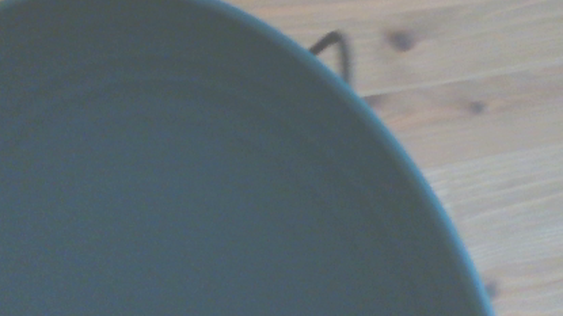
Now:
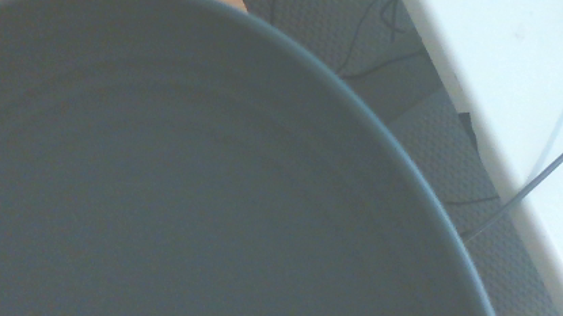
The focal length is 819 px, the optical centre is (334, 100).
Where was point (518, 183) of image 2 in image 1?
out of view
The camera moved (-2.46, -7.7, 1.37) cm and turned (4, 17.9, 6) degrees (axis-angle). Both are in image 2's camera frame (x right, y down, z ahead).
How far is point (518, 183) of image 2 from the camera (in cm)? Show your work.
In image 1: out of view, so can't triangulate
Depth by eye: about 60.5 cm
